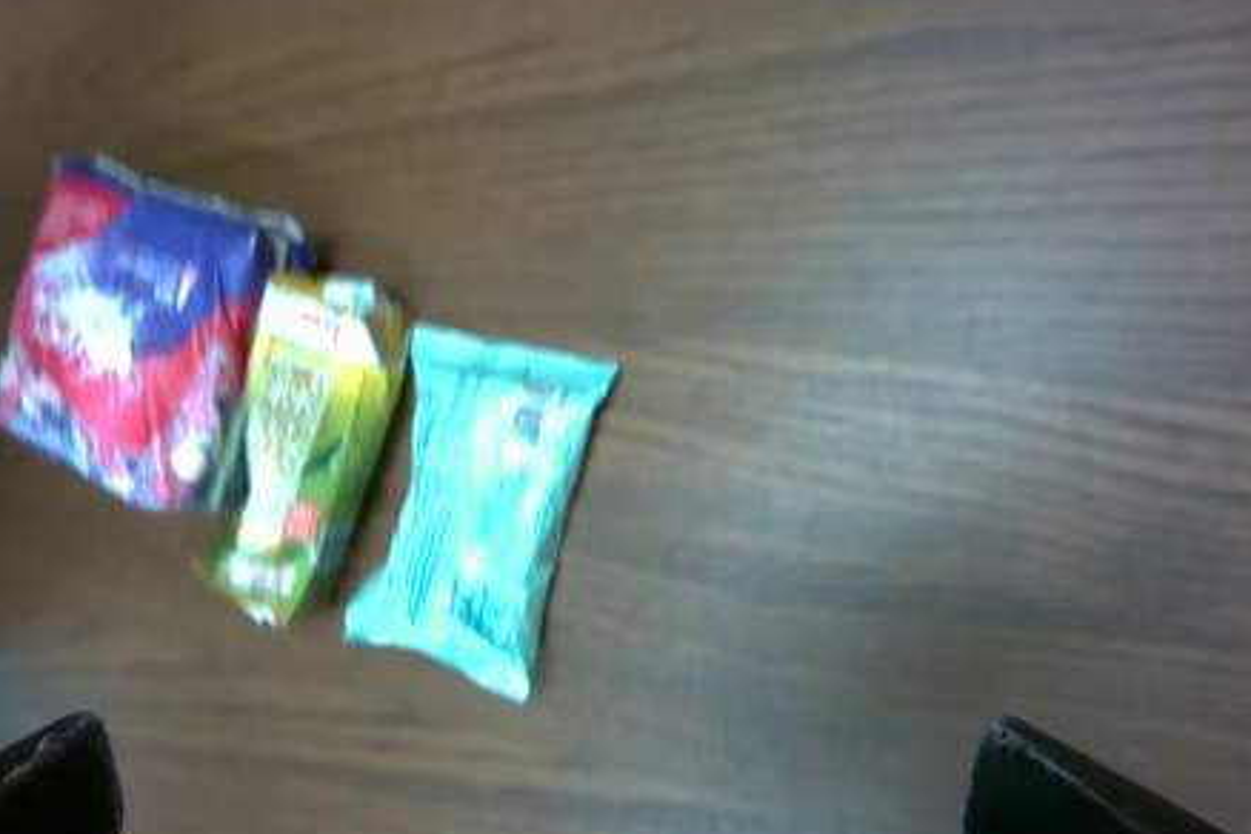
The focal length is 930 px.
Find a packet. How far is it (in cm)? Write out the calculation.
Location: (446, 604)
Edge pixels: (432, 654), (518, 343)
Size in the image = √((518 − 432)² + (654 − 343)²) = 323 px
True size ≈ 12.5 cm
Distance from the camera = focal length × true size / size in the image = 930 × 12.5 / 323 = 36.0 cm
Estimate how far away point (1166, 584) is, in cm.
28.8
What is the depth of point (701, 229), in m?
0.351
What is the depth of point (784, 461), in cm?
33.5
